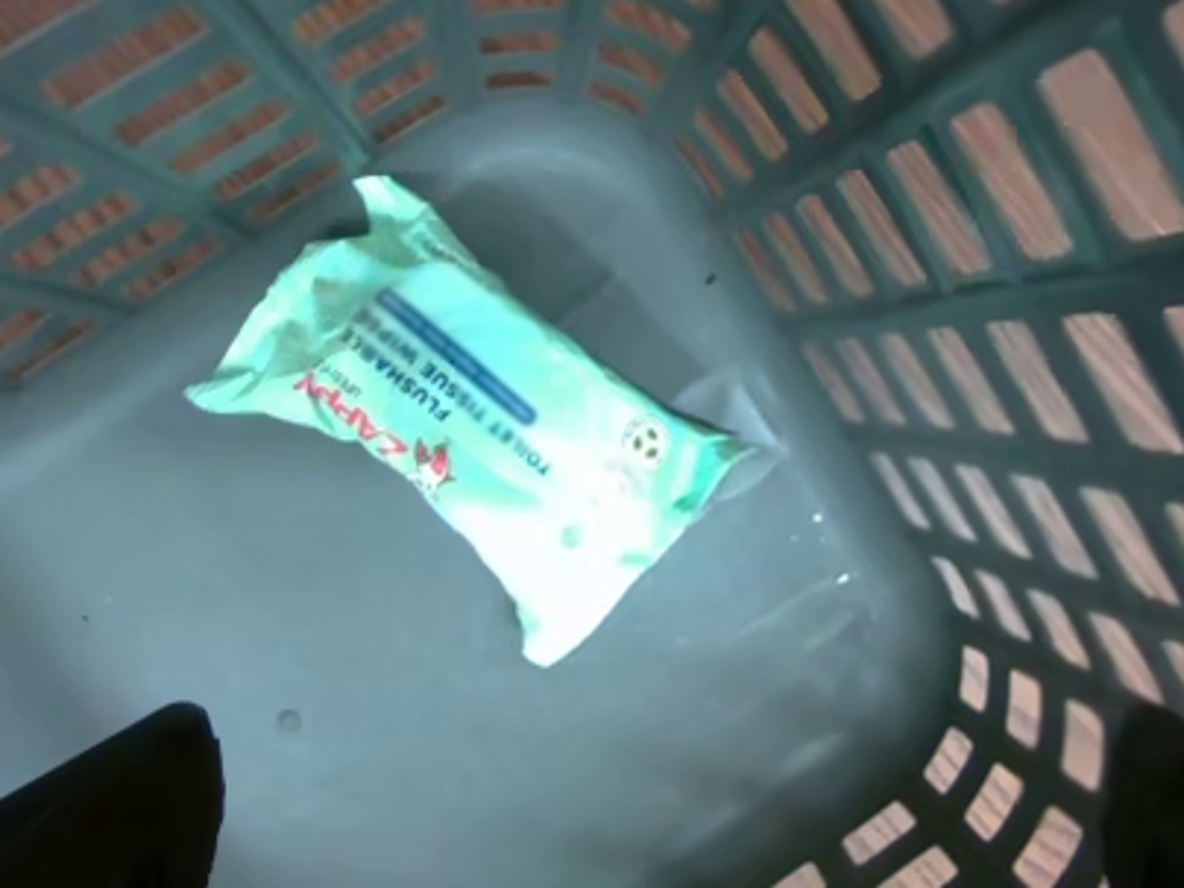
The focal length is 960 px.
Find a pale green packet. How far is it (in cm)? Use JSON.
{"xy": [473, 444], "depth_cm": 23.5}
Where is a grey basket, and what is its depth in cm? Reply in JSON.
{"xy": [1170, 394], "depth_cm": 13.2}
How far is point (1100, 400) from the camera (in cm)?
14.8
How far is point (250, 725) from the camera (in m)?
0.273
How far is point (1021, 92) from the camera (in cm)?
12.1
